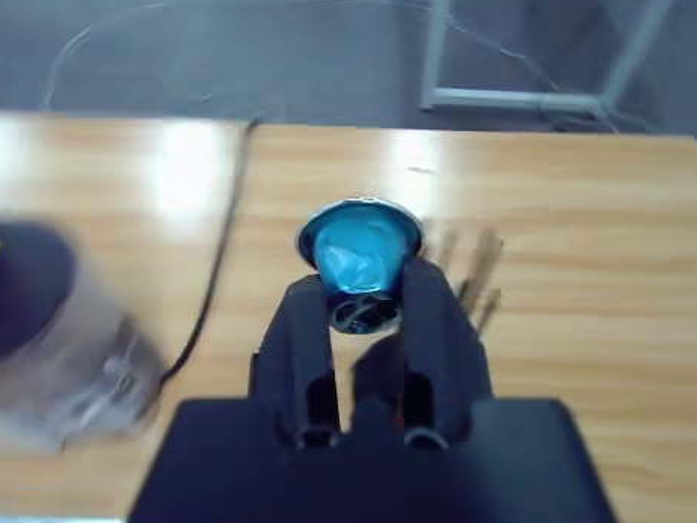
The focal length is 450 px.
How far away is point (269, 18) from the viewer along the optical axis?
2.299m

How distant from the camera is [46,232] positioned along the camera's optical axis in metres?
0.273

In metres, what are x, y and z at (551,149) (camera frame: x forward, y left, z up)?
(0.566, -0.256, 0.141)

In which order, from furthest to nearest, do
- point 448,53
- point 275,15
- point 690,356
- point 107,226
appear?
point 275,15 > point 448,53 > point 107,226 > point 690,356

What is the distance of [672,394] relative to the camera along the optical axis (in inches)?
15.10

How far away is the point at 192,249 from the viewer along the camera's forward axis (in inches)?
18.82

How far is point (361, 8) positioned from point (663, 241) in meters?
2.298

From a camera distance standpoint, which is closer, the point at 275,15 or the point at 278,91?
the point at 278,91

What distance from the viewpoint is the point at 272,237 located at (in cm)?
48.7

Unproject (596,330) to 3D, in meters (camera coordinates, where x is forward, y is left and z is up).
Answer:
(0.420, -0.241, -0.067)

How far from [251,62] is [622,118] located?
62.06 inches

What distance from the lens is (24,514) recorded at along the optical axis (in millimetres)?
327

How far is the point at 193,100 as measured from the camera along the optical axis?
1.906 metres

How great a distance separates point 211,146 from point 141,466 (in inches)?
14.78

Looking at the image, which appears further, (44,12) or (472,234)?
(44,12)

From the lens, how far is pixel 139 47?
7.012 ft

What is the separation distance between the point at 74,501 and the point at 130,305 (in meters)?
0.174
